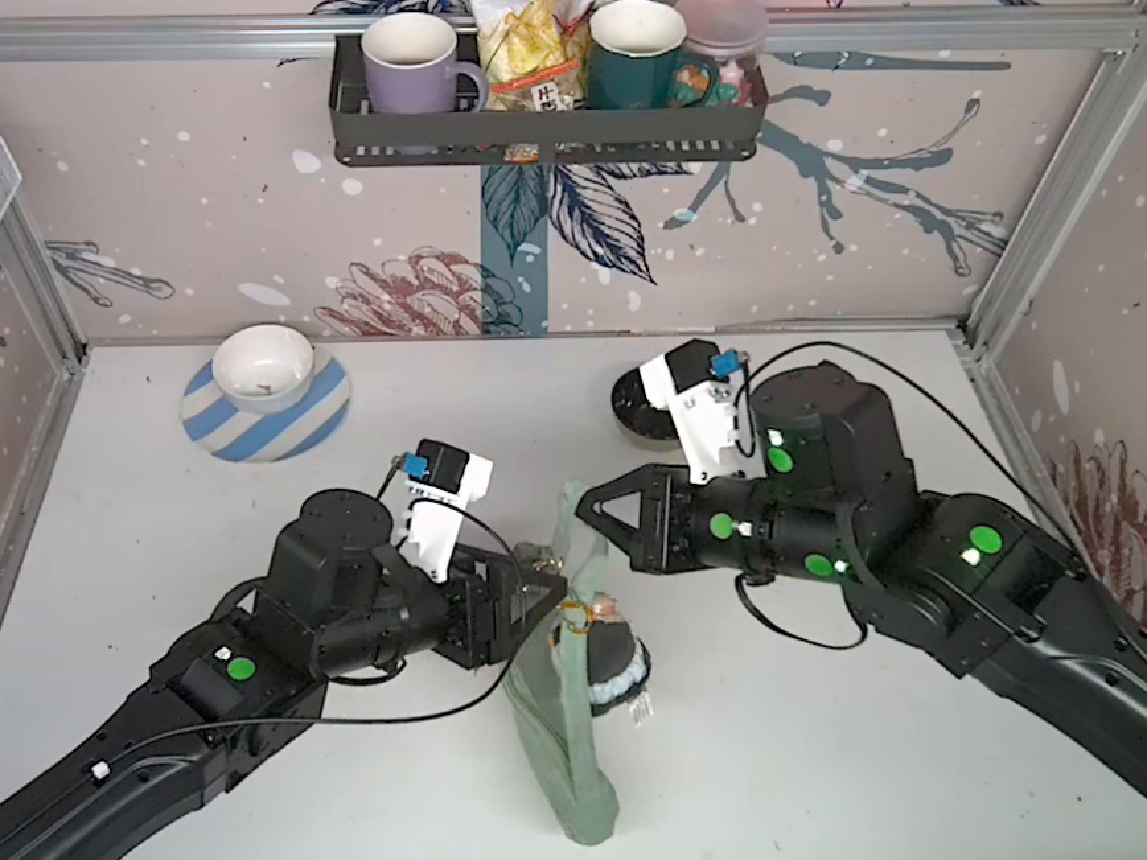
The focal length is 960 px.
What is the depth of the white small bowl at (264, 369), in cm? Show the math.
Endpoints: (212, 369), (315, 369)
Actual size ≈ 12.0 cm
Apparent size = 315 - 212 = 103 px
Depth = focal length · actual size / apparent size = 960 · 12.0 / 103 = 111.8 cm
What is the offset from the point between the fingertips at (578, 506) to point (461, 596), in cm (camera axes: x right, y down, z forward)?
-8.2, 5.5, -4.6
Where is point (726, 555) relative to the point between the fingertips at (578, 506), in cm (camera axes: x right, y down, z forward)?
7.9, 2.1, -9.8
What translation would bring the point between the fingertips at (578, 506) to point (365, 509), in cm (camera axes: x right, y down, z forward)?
-14.0, -0.7, -9.0
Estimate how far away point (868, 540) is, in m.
0.506
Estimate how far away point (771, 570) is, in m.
0.568
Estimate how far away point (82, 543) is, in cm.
104.8
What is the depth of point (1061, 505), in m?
1.122
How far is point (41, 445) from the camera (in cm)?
119.7
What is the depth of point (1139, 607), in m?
0.997
